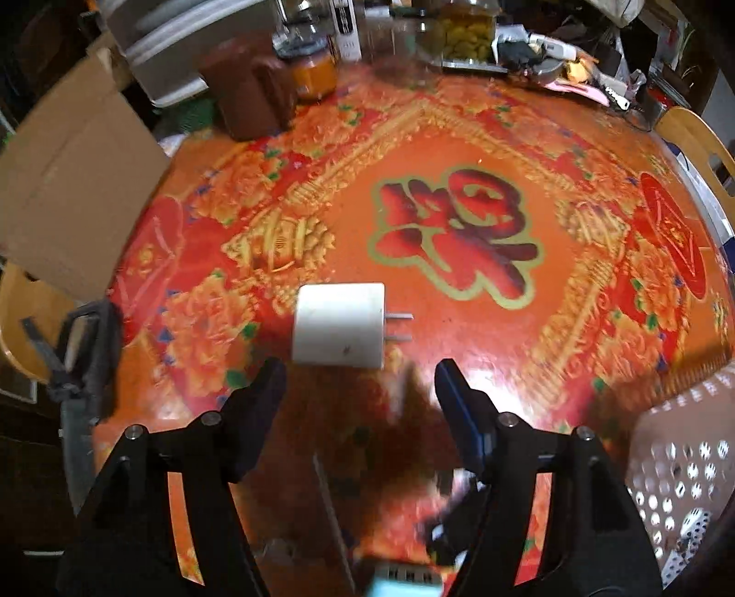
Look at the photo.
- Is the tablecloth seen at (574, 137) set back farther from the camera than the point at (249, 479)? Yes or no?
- yes
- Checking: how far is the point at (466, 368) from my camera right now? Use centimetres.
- approximately 15.9 cm
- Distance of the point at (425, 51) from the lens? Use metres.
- approximately 0.239 m
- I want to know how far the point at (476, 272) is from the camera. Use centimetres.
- approximately 18.2 cm
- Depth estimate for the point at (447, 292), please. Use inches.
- approximately 7.1 in
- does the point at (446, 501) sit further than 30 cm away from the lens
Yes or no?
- no
